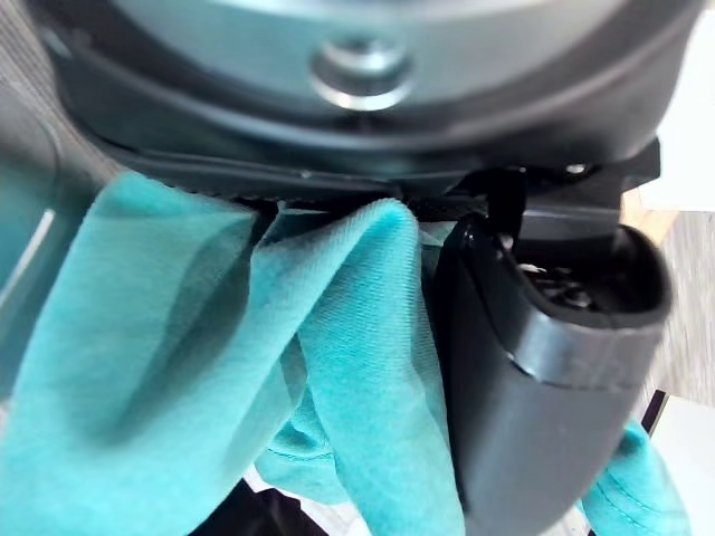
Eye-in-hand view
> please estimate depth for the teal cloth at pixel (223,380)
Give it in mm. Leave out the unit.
58
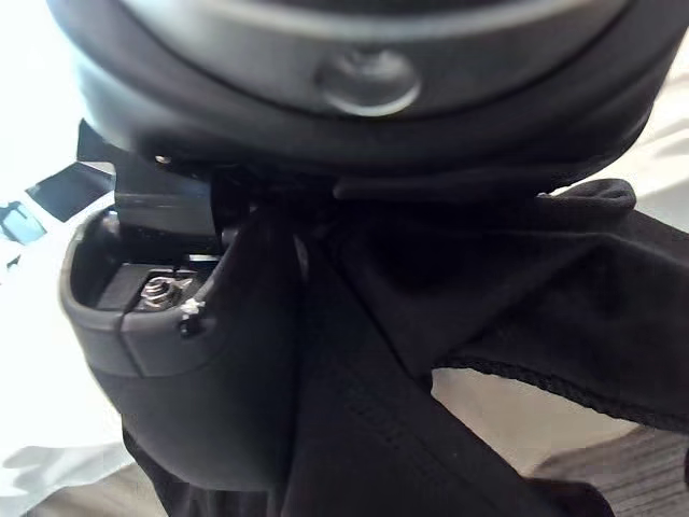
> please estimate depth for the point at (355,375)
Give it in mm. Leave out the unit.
68
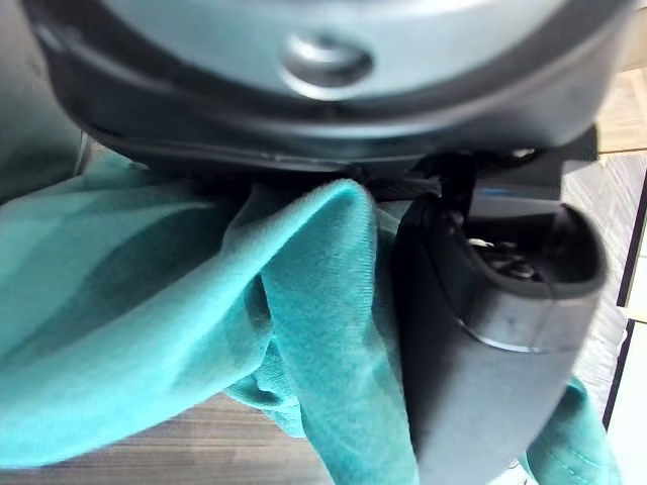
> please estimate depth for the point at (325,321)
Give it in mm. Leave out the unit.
57
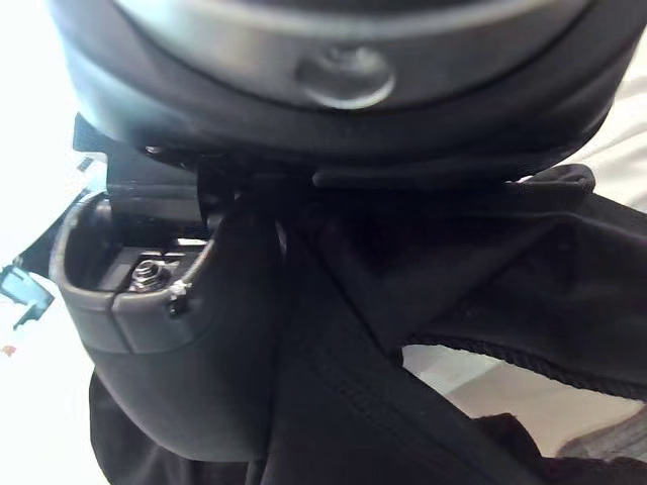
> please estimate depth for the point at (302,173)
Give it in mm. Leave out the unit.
68
